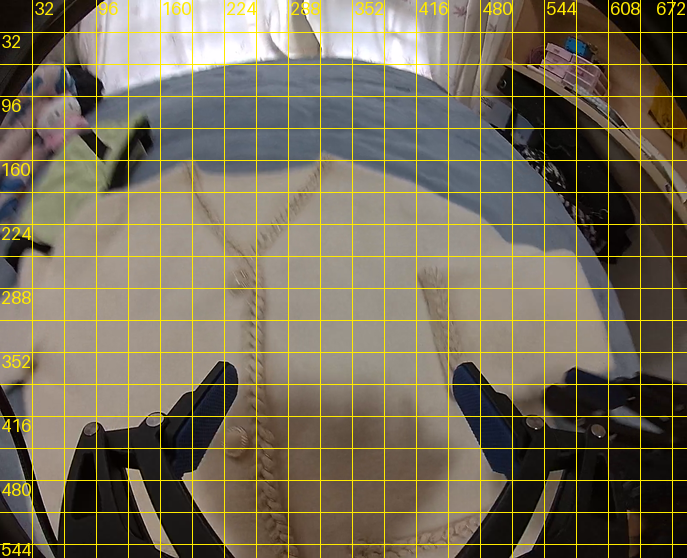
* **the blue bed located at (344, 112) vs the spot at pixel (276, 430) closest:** The spot at pixel (276, 430)
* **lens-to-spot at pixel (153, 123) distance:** 40.2 centimeters
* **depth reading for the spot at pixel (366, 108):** 48.5 centimeters
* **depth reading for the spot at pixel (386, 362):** 20.7 centimeters
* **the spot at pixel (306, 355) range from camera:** 20.4 centimeters
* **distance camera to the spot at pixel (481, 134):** 52.0 centimeters
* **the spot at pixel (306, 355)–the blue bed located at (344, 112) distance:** 49.7 centimeters
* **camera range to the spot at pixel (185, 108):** 43.8 centimeters
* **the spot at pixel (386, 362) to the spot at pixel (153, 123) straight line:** 67.0 centimeters
